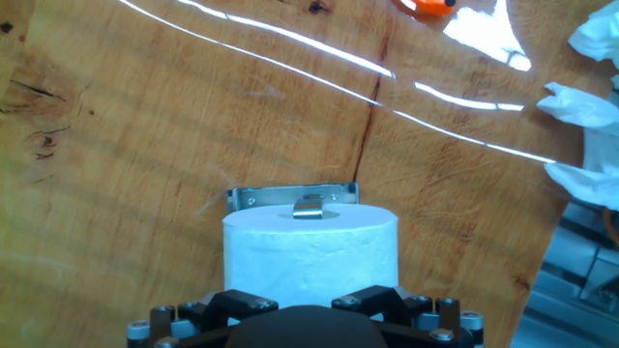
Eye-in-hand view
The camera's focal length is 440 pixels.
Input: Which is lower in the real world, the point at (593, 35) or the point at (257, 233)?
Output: the point at (593, 35)
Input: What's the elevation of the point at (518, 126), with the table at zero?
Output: 0 millimeters
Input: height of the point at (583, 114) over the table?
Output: 38 millimeters
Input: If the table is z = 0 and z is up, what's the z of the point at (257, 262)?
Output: 111 millimeters
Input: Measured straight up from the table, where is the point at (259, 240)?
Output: 112 millimeters
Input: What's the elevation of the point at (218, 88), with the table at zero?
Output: 0 millimeters
